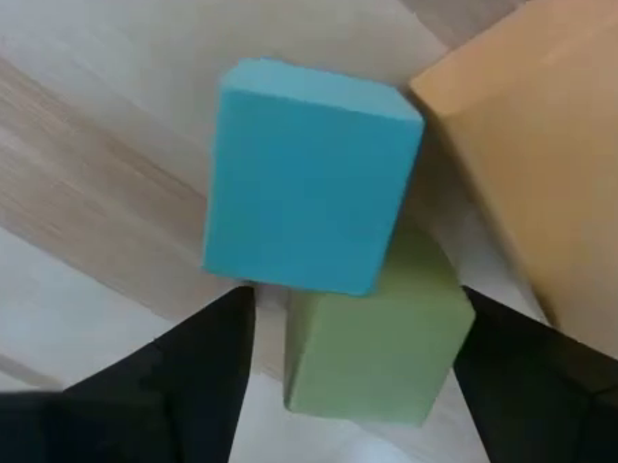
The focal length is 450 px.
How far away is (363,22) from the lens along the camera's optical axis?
0.08m

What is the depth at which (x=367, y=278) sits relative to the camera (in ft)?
0.24

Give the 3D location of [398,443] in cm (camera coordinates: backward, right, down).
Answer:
(-14.5, 2.9, 6.9)

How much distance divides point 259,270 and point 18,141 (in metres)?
0.06

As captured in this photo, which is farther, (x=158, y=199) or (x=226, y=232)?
(x=158, y=199)

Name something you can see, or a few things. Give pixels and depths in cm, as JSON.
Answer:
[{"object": "green cube", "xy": [376, 340], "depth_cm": 8.1}]

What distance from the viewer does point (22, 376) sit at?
12.6 centimetres

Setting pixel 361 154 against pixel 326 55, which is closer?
pixel 361 154

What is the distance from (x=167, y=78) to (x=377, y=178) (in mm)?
49

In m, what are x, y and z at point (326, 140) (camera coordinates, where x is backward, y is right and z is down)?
(-0.064, 0.003, -0.013)

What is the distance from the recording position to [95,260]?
10.7 centimetres

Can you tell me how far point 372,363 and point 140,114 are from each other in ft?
0.22

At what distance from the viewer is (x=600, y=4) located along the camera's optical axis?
6.2 cm

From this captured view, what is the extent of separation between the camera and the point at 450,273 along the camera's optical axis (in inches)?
3.44

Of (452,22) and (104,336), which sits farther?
(104,336)

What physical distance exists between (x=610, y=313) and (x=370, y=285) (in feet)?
0.15

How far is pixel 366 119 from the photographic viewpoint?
2.45 inches

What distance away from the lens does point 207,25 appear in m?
0.08
